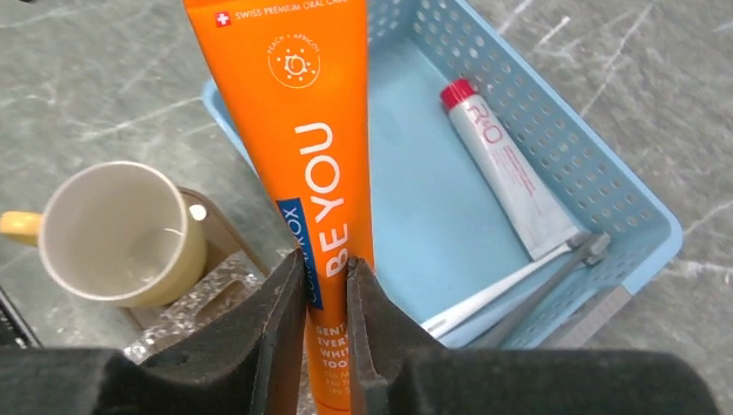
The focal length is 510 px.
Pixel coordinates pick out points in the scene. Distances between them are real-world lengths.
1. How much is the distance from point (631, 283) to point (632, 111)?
around 20.5 cm
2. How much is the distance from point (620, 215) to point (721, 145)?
around 16.7 cm
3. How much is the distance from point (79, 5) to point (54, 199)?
around 27.6 cm
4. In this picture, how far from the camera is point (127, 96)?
around 43.8 cm
